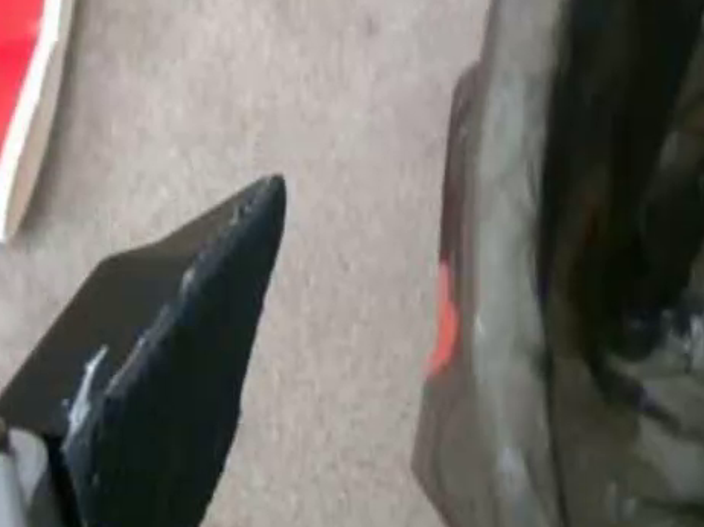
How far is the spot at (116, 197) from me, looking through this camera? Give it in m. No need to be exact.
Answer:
I'd estimate 0.38 meters.
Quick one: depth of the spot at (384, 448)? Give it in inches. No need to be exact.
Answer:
Estimated at 14 inches.
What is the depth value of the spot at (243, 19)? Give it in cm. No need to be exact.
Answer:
Depth: 41 centimeters.
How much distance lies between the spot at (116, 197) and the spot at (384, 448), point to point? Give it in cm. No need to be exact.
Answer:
Around 16 centimeters.
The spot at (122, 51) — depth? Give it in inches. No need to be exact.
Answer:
The camera is 16 inches from the spot at (122, 51).
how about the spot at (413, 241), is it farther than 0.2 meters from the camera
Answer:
Yep
